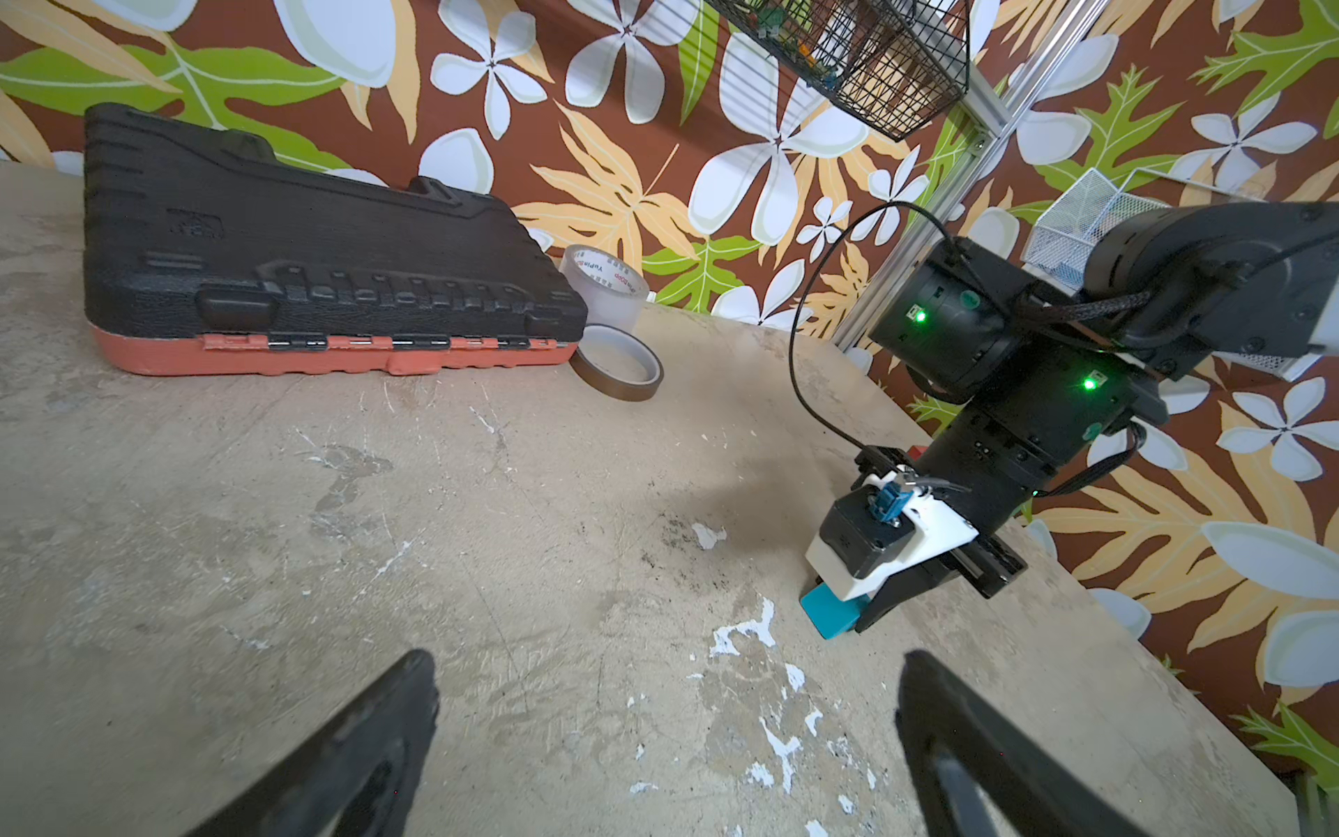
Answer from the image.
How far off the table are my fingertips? 13.6 centimeters.
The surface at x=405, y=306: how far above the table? 5.3 centimeters.
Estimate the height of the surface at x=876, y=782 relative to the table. 0.0 centimeters.
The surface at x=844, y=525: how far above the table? 10.3 centimeters.
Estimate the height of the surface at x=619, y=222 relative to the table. 6.6 centimeters.
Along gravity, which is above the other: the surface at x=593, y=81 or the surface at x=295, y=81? The surface at x=593, y=81.
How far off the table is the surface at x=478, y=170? 6.9 centimeters.
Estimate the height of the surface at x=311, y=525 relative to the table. 0.0 centimeters.
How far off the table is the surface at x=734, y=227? 10.7 centimeters.
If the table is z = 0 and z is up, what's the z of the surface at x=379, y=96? 9.8 centimeters.
